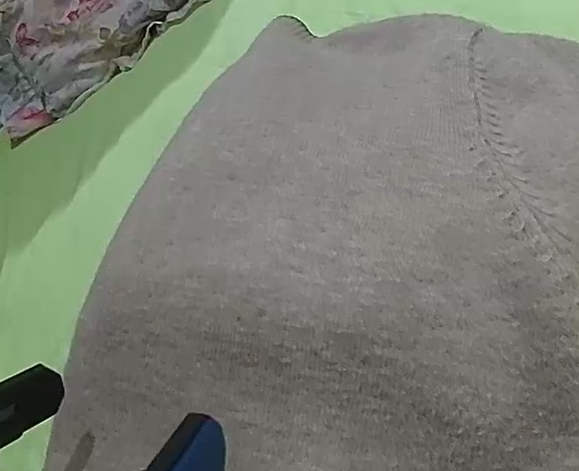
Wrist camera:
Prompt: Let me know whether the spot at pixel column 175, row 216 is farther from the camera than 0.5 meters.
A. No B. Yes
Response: A

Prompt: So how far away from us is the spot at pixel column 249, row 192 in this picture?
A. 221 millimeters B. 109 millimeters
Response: A

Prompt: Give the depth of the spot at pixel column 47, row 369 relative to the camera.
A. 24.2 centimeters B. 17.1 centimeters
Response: B

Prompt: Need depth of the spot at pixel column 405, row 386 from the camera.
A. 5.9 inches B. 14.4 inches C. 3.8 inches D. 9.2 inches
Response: A

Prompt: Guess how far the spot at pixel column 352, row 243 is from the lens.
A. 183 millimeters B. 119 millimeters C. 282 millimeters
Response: A

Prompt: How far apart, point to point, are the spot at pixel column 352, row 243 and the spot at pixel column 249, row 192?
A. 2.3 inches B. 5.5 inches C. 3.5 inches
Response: A

